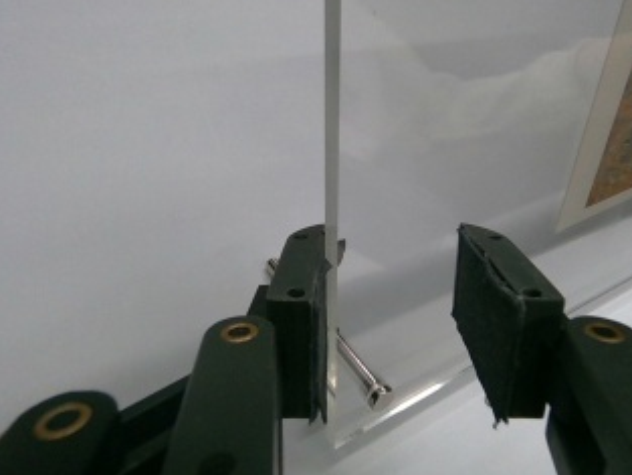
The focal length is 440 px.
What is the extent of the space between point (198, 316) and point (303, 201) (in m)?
0.067

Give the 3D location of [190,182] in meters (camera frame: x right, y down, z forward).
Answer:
(-0.052, -0.023, 0.187)

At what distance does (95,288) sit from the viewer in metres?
0.152

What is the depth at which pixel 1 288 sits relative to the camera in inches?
5.80

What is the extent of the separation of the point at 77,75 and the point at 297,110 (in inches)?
4.12

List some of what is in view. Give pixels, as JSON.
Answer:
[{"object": "steel screw", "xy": [360, 364]}]

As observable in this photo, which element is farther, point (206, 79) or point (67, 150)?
point (206, 79)

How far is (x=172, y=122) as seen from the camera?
20.7cm

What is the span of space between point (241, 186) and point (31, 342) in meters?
0.092

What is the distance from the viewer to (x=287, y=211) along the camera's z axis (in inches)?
7.34

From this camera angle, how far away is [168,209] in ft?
0.581

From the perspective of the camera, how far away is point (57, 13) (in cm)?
24.1

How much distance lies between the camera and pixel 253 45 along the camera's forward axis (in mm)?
257

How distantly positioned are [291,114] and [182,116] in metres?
0.053

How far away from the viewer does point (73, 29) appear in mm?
236

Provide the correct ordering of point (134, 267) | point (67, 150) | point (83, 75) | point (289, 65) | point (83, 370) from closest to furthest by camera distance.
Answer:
point (83, 370)
point (134, 267)
point (67, 150)
point (83, 75)
point (289, 65)

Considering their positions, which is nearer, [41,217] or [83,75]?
[41,217]

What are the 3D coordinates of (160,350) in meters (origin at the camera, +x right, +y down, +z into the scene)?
(-0.049, 0.036, 0.143)
